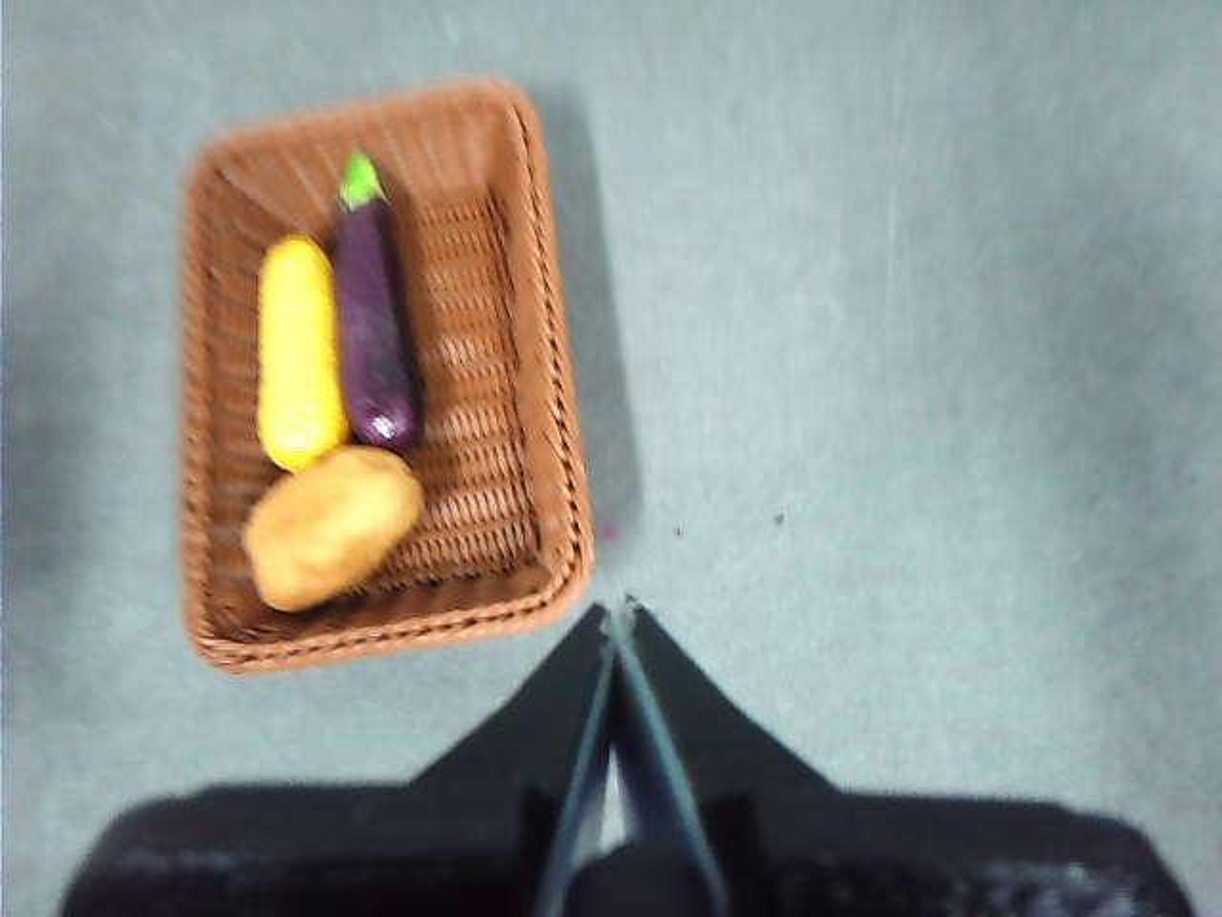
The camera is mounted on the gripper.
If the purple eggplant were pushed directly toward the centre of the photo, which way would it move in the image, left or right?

right

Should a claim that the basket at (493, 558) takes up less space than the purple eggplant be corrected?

yes

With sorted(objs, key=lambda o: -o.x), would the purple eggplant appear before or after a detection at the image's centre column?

after

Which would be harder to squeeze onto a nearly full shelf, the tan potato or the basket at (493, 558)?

the basket

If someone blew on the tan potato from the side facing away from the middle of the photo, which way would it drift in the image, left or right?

right

